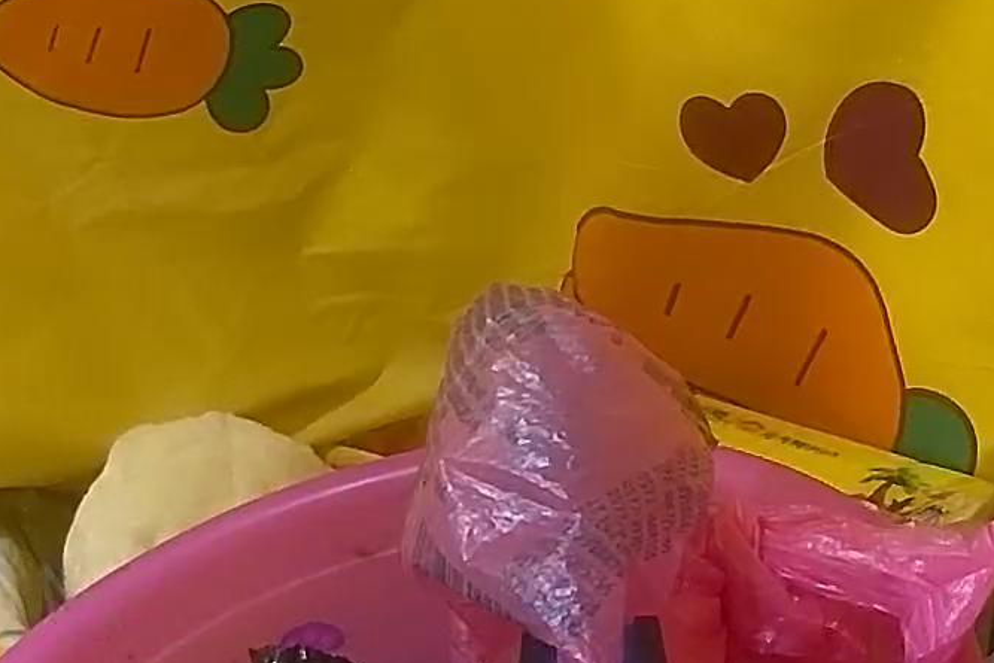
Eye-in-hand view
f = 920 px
How wide must the gripper open to fit around the pink plastic bag?
=> 1.6 inches
What distance is the pink plastic bag from the camera at?
=> 4.6 inches
